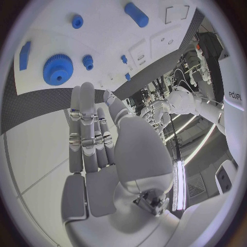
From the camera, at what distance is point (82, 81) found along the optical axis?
176mm

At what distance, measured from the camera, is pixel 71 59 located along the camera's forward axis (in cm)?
9.4

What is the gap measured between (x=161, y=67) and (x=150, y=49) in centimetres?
28.8

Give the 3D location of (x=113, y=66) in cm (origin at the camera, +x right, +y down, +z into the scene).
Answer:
(-2.3, -14.4, 19.0)

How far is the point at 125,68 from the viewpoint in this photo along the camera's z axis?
0.765 ft

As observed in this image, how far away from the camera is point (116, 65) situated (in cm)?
19.3

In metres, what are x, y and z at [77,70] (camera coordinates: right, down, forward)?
(-0.103, -0.101, 0.128)

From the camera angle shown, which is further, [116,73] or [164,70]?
[164,70]

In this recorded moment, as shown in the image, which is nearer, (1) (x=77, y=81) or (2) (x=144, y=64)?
(1) (x=77, y=81)

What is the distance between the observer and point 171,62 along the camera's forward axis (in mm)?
345

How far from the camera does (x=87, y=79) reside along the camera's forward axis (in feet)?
0.586

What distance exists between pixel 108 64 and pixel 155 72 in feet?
1.305

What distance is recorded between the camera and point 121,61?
0.185 meters

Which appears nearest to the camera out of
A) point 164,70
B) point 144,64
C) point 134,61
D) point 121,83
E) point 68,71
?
point 68,71

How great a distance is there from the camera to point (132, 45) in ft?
0.452

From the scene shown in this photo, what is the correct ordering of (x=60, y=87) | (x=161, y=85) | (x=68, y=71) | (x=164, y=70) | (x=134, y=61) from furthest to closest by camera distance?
1. (x=161, y=85)
2. (x=164, y=70)
3. (x=134, y=61)
4. (x=60, y=87)
5. (x=68, y=71)

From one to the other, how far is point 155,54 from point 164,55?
76 mm

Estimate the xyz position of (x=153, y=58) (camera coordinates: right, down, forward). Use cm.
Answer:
(13.5, -22.0, 22.7)

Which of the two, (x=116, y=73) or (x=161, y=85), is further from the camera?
(x=161, y=85)

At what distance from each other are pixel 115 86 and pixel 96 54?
0.734 feet

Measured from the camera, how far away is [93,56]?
0.120 m

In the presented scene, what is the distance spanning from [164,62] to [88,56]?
0.418m

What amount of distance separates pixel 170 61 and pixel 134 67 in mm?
299
